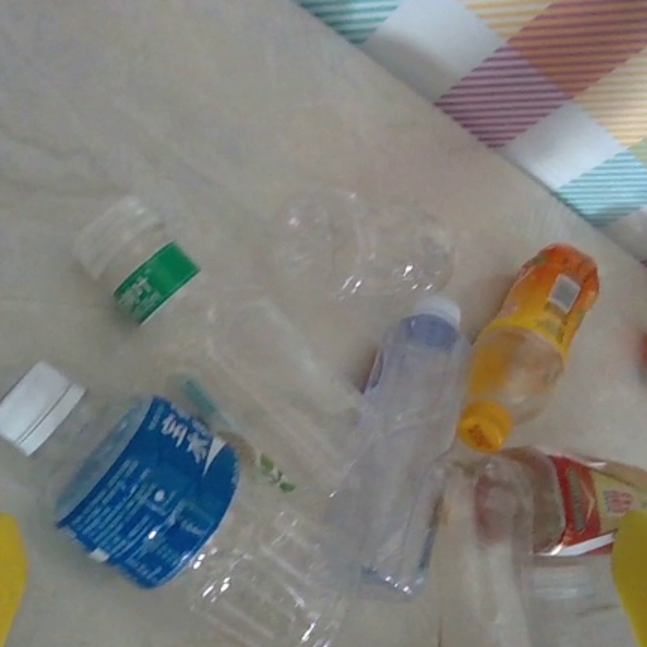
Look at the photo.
Input: Is the blue-label bottle at [147, 488] on the right-hand or left-hand side of the red-label bottle at [583, 490] in this picture?
Output: Left.
Input: Along the camera's depth axis, is the blue-label bottle at [147, 488] closer or farther than the orange bottle at [524, 341]?
Output: Closer.
Input: On screen, must the blue-label bottle at [147, 488] move down or up to reach the orange bottle at [524, 341]?
Output: Up.
Input: To back the gripper away from the orange bottle at [524, 341] along the image's horizontal axis, should it move left or right?
Output: Left.
Input: The orange bottle at [524, 341] remains still. In the picture, must the red-label bottle at [583, 490] travel down or up to get to it?
Output: Up.
Input: Okay, so there's the red-label bottle at [583, 490]. Is the blue-label bottle at [147, 488] closer to the camera than that, or farther?
Output: Closer.
